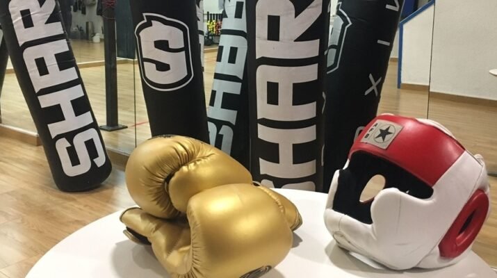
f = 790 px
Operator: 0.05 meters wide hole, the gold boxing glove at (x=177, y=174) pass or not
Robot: No.
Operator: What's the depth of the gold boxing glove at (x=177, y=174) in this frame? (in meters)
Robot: 1.29 meters.
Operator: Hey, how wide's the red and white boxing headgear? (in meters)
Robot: 0.25 meters.
